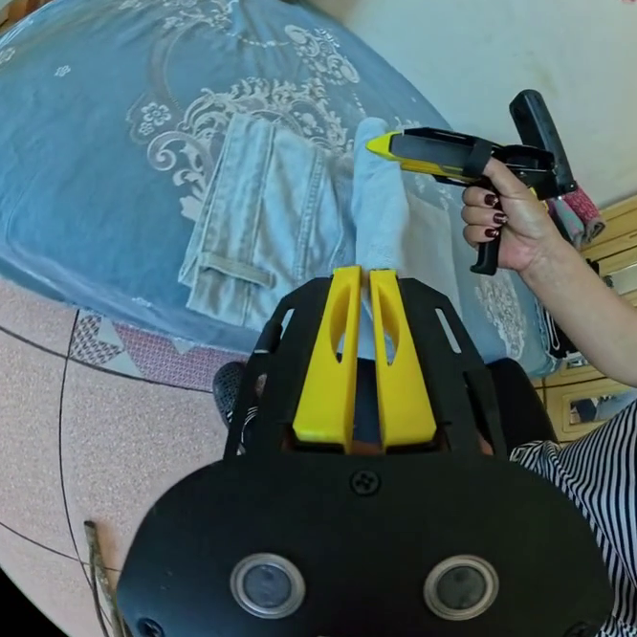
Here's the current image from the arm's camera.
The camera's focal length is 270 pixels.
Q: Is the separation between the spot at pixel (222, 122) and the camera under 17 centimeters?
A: no
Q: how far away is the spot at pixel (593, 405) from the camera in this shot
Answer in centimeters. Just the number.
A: 133.8
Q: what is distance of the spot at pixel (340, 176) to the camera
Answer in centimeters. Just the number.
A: 46.0
